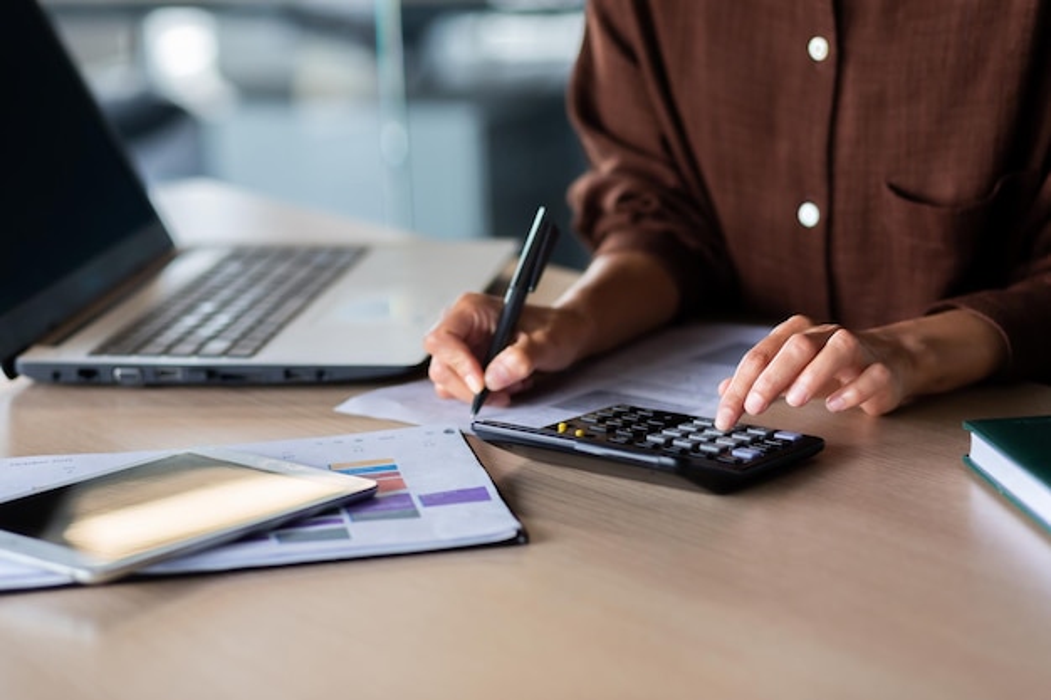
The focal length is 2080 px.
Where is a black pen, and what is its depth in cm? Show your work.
Pixel: (519, 289)
Edge pixels: (470, 415), (544, 210)
Apparent size = √((544 - 470)² + (415 - 210)²) = 218 px
Physical size ≈ 12.2 cm
Distance = focal length × physical size / apparent size = 2080 × 12.2 / 218 = 116.4 cm
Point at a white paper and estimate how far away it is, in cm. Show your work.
Pixel: (595, 385)
Edge pixels: (336, 408), (769, 331)
Apparent size = √((769 - 336)² + (408 - 331)²) = 440 px
Physical size ≈ 25.1 cm
Distance = focal length × physical size / apparent size = 2080 × 25.1 / 440 = 118.7 cm
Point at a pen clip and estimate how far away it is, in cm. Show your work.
Pixel: (536, 252)
Edge pixels: (524, 286), (546, 210)
Apparent size = √((546 - 524)² + (286 - 210)²) = 79 px
Physical size ≈ 4.4 cm
Distance = focal length × physical size / apparent size = 2080 × 4.4 / 79 = 115.8 cm
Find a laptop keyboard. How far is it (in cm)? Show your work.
Pixel: (234, 304)
Edge pixels: (96, 351), (361, 247)
Apparent size = √((361 - 96)² + (351 - 247)²) = 285 px
Physical size ≈ 18.0 cm
Distance = focal length × physical size / apparent size = 2080 × 18.0 / 285 = 131.4 cm
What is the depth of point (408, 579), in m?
0.94
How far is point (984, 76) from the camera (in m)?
1.26
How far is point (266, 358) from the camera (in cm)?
121.3
